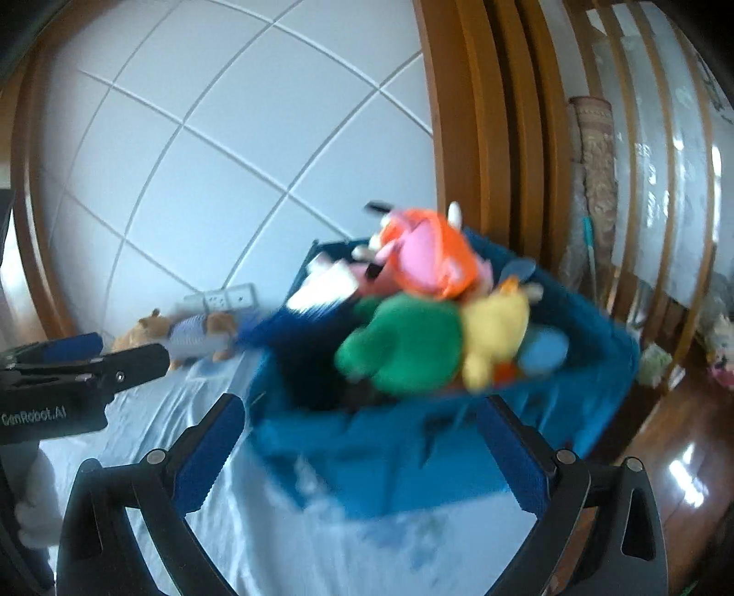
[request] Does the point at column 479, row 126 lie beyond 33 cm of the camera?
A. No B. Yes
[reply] B
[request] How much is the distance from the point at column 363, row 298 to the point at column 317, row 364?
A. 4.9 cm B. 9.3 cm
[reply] B
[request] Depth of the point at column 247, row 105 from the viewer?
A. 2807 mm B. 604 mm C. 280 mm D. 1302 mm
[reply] B
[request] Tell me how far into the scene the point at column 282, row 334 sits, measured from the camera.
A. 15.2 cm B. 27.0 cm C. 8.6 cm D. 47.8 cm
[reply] B
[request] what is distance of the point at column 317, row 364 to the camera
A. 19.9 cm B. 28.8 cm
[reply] B
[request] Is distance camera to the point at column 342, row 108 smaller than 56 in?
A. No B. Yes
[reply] B
